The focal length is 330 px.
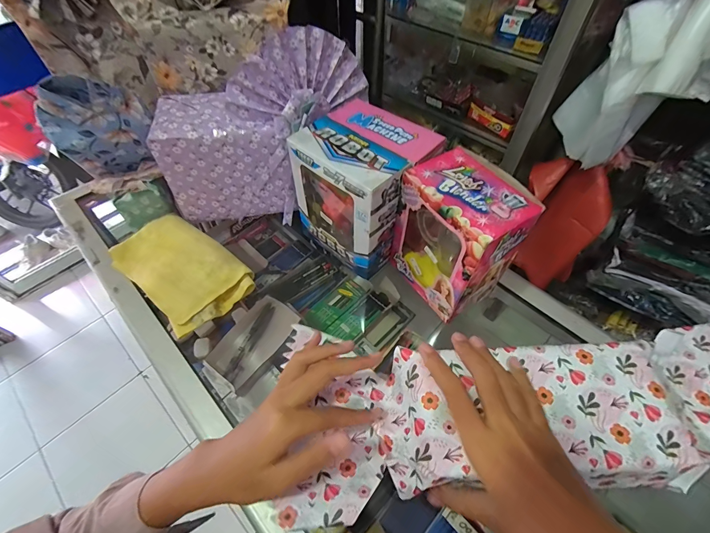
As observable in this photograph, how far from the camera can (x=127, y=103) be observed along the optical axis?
0.36 m

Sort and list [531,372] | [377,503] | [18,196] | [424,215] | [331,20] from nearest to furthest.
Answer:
[531,372], [424,215], [377,503], [331,20], [18,196]

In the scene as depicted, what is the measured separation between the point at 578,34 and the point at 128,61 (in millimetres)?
835

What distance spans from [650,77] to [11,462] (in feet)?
7.43

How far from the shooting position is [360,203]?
32.0cm

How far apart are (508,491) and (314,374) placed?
146 millimetres

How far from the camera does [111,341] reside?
1.43 meters

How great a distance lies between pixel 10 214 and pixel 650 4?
244.8 centimetres

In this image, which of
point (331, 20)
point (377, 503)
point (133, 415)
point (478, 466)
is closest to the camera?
point (478, 466)

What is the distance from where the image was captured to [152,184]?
1.362 ft

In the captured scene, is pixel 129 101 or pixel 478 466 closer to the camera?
pixel 478 466

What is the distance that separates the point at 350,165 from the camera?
32.3cm

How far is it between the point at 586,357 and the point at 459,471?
0.480 feet

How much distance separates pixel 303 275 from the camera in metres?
0.65

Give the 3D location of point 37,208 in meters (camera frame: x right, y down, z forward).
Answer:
(-1.561, -0.284, 1.635)

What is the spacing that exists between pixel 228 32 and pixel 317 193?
0.735ft

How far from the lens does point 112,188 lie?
16.10 inches

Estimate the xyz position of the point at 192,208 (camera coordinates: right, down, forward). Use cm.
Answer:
(-21.6, -7.7, 44.2)

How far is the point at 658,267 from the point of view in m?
0.90

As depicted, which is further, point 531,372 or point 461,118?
point 461,118

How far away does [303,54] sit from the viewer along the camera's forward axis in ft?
1.18

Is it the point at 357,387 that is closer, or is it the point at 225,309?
the point at 357,387

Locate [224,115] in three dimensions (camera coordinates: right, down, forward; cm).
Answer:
(-15.0, -17.3, 38.1)
